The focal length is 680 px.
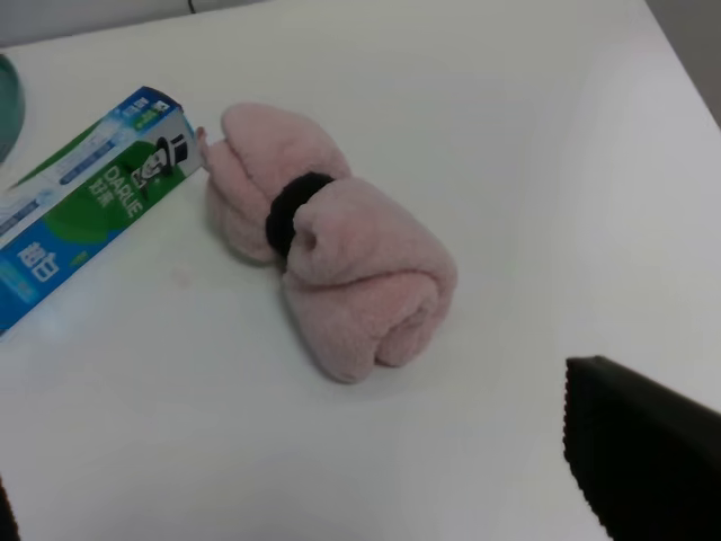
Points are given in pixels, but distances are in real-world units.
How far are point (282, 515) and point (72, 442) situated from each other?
0.428ft

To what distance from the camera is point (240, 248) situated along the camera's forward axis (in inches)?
16.89

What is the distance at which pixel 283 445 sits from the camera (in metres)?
0.380

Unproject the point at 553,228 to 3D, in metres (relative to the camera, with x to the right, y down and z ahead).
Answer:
(0.132, -0.031, 0.459)

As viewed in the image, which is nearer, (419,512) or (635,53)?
(419,512)

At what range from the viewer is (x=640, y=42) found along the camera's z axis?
0.561 metres

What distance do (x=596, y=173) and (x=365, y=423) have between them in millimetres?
247

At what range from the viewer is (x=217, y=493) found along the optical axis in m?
0.367

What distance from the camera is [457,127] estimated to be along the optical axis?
0.525 meters

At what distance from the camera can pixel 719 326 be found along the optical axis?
1.329 feet

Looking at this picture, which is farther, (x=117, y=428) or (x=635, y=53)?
(x=635, y=53)

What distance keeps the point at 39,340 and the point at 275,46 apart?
1.042ft

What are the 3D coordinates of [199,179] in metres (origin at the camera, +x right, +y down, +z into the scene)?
(-0.117, -0.070, 0.504)

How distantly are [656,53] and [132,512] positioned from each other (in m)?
0.507

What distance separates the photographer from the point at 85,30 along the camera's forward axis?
0.646 meters

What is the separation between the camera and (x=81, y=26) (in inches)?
25.39

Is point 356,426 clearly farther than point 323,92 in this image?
No

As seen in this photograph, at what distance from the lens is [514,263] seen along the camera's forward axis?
0.445 m

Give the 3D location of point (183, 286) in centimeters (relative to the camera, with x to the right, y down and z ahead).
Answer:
(-11.6, 0.8, 45.0)

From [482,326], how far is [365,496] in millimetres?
126

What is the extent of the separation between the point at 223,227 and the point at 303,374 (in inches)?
4.19
